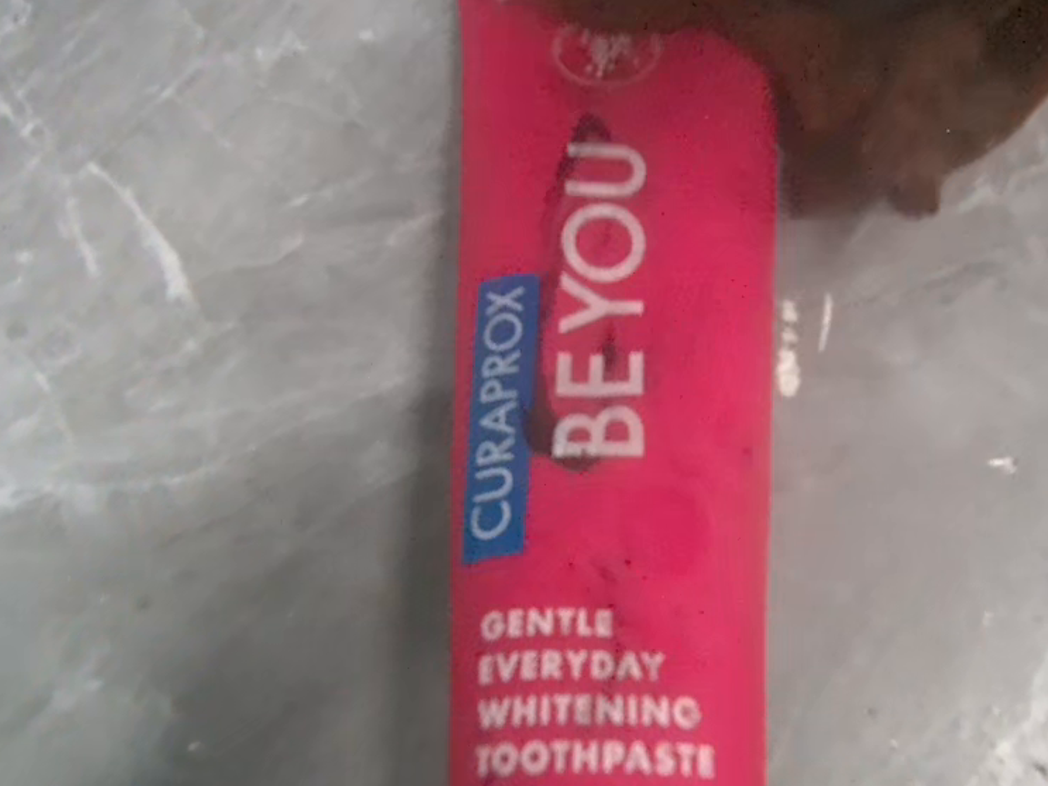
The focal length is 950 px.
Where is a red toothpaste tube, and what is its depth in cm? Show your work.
Location: (618, 130)
Opposite edges: (451, 639), (764, 641)
Apparent size = √((764 − 451)² + (641 − 639)²) = 313 px
Physical size ≈ 3.3 cm
Depth = focal length × physical size / apparent size = 950 × 3.3 / 313 = 10.0 cm
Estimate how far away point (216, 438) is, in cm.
13.3
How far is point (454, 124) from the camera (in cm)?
13.8
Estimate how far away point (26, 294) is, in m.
0.140
